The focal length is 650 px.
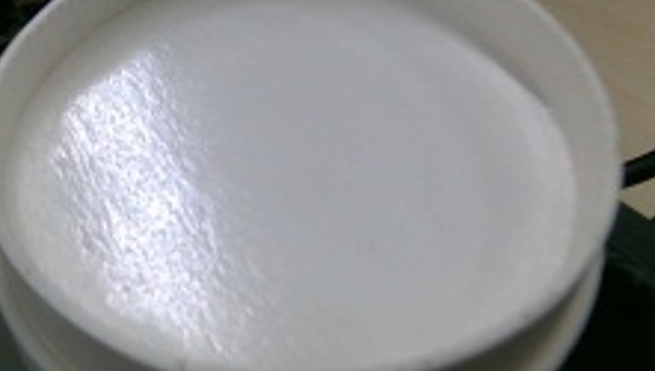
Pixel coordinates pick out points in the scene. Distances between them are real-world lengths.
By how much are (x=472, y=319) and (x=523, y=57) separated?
0.036m

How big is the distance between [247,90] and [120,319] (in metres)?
0.032

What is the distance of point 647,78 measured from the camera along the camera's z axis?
40.6 centimetres

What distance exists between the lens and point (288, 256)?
0.216 ft

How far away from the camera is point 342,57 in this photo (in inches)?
3.28

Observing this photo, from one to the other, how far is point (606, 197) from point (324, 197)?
28mm

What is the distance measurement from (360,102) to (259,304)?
0.029 meters

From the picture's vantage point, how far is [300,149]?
0.244 ft

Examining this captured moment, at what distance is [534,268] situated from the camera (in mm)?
67

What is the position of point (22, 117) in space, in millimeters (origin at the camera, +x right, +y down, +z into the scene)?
(-36, -8, 71)

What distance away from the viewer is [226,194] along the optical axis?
0.228ft

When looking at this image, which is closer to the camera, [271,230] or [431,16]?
[271,230]

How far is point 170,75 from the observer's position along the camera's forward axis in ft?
0.257

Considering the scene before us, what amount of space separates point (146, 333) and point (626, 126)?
1.210ft

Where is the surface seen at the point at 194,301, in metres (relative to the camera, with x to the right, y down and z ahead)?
(-0.013, 0.011, 0.062)

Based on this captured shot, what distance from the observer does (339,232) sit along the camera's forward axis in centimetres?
6.8

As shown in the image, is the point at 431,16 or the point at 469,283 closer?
the point at 469,283

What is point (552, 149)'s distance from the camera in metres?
0.077

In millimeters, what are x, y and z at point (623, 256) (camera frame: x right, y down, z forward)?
(33, 8, 80)

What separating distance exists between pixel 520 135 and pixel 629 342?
0.088 feet
